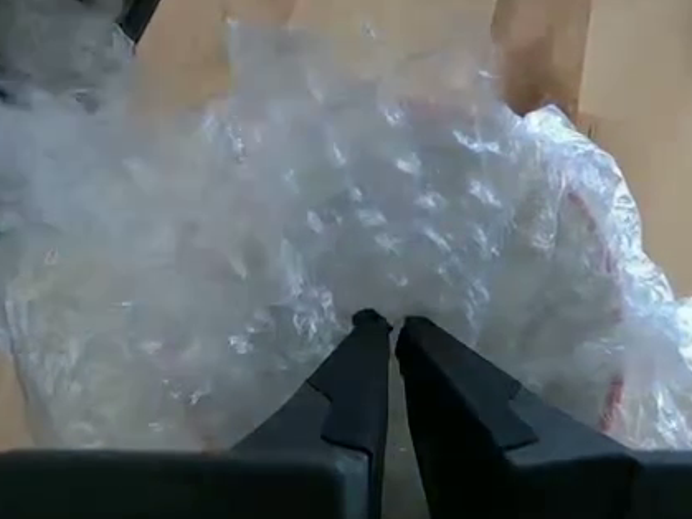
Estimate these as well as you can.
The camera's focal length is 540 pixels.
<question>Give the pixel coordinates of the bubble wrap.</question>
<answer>column 377, row 288</answer>
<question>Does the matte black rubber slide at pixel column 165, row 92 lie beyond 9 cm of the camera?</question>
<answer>There isn't a matte black rubber slide in this view.</answer>
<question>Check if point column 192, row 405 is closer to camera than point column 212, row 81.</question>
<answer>Yep.</answer>
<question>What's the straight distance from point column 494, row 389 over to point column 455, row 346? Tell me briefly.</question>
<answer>Around 1.7 cm.</answer>
